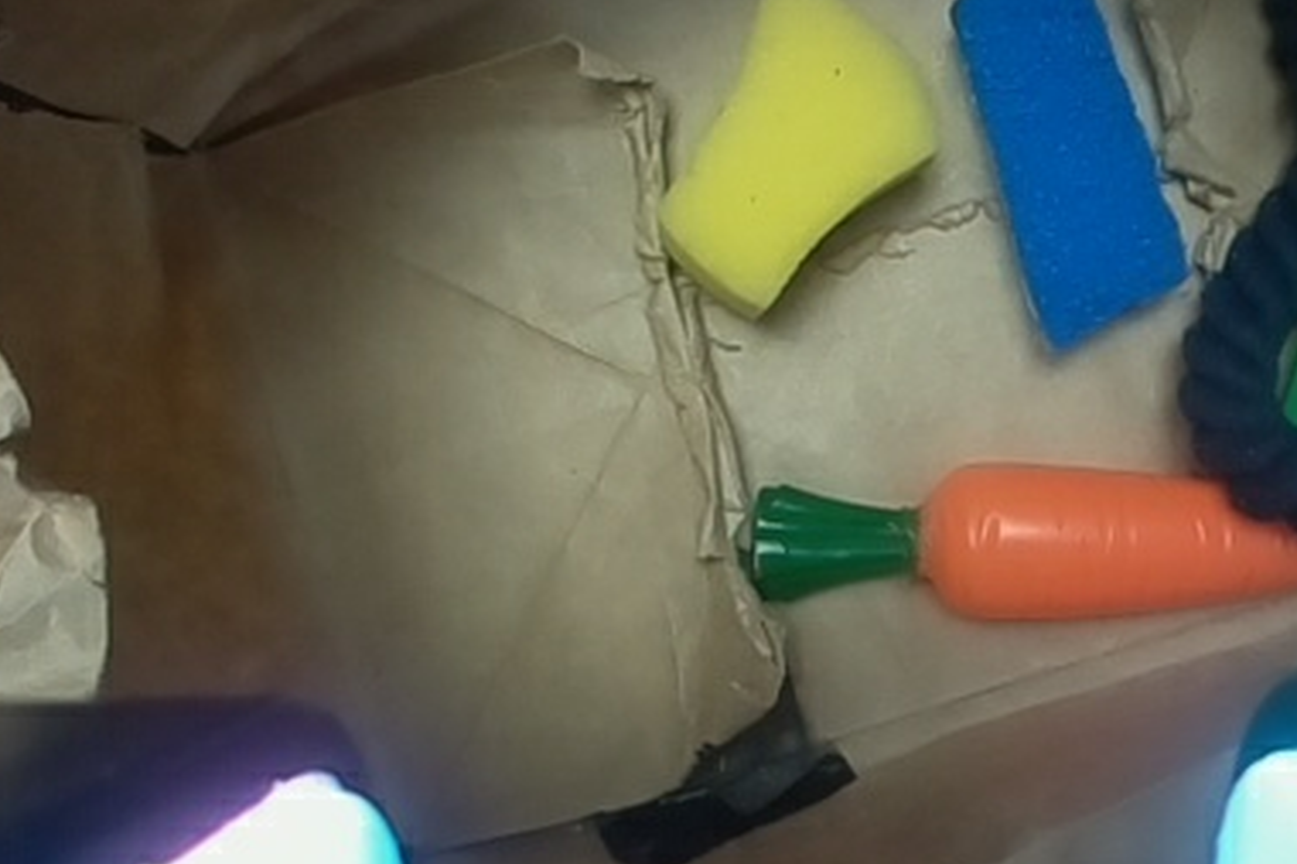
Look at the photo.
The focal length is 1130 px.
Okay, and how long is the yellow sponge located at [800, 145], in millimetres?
56 millimetres end to end.
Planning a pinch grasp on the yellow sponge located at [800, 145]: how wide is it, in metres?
Somewhere near 0.031 metres.
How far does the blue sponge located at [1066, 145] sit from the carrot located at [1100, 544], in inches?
It's about 2.8 inches.
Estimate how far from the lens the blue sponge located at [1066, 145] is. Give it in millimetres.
Its depth is about 200 millimetres.
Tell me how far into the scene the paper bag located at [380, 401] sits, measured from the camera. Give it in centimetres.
The camera is 22.9 centimetres from the paper bag located at [380, 401].
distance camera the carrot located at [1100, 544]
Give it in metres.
0.202 metres or so.
